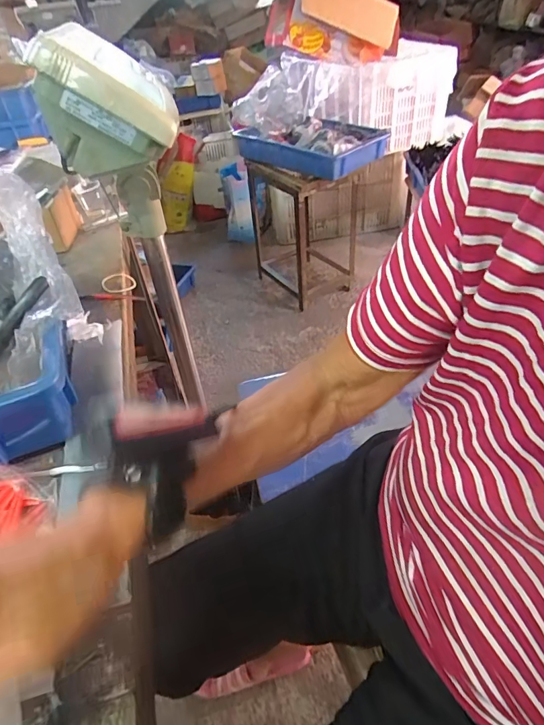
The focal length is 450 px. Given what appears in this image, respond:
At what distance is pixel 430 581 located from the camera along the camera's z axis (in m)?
0.313

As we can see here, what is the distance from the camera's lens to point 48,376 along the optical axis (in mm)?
364

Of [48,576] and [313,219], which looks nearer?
[48,576]

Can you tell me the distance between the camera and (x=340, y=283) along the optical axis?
166.8 cm

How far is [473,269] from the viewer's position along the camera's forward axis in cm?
23.7

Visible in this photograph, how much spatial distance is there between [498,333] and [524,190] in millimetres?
73

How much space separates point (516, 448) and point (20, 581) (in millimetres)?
247

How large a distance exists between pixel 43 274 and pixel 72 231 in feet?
0.993

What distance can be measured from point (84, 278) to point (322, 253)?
1.352 meters

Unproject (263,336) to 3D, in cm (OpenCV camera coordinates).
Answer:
(-2.9, -8.9, 154.6)

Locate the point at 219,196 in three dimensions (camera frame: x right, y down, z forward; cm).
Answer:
(-26.2, -82.8, 224.8)

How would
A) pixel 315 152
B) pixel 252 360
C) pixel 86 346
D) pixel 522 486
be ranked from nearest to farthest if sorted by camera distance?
pixel 522 486
pixel 86 346
pixel 315 152
pixel 252 360

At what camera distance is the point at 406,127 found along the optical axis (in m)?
1.645

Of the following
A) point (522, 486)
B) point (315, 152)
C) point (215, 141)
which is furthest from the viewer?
point (215, 141)

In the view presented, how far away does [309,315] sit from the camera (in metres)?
1.599

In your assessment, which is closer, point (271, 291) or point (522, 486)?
point (522, 486)

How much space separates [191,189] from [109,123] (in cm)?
174.1

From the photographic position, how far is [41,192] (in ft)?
2.365

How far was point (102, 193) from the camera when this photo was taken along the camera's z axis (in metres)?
0.801

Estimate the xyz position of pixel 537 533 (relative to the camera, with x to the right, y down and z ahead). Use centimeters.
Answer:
(13.6, 8.8, 23.2)

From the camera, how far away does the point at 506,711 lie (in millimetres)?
275

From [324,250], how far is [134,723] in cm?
177.6

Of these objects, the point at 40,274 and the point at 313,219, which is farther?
the point at 313,219
